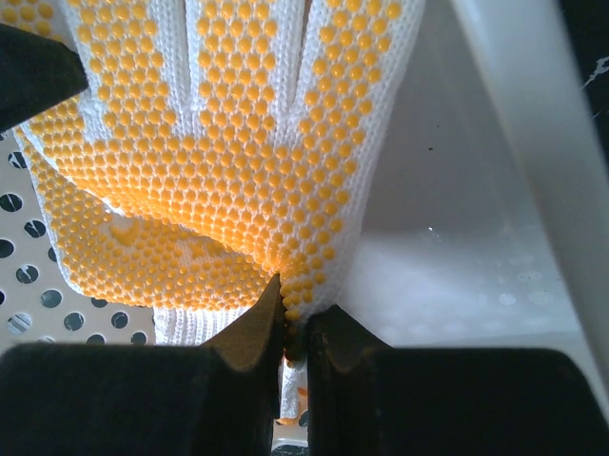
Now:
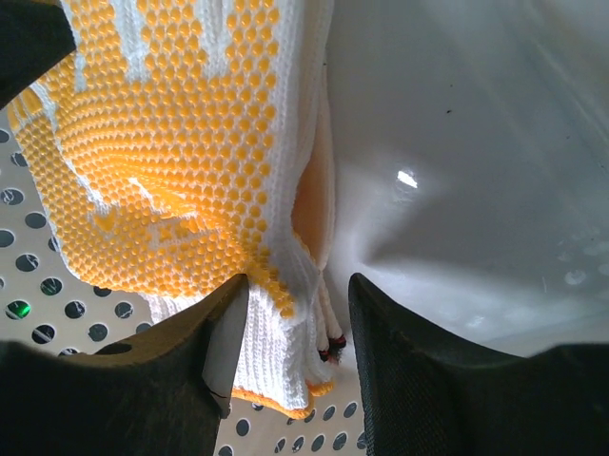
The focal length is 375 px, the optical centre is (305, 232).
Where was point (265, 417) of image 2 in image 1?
hidden
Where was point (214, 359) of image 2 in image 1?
on the gripper
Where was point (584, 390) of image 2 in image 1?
on the gripper
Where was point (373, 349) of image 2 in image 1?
on the gripper
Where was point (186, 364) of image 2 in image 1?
on the gripper
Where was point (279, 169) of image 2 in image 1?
moved
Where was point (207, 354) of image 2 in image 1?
on the gripper
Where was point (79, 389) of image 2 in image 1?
on the gripper
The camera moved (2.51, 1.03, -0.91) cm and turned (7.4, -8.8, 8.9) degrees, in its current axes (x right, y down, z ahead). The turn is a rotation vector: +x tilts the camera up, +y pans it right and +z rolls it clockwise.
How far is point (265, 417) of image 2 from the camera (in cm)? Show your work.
Same point in image 1: hidden, so can't triangulate
Depth ≈ 20.3 cm
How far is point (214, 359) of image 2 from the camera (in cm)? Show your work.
Same point in image 1: it moves with the camera, so can't triangulate
Depth ≈ 9.5 cm
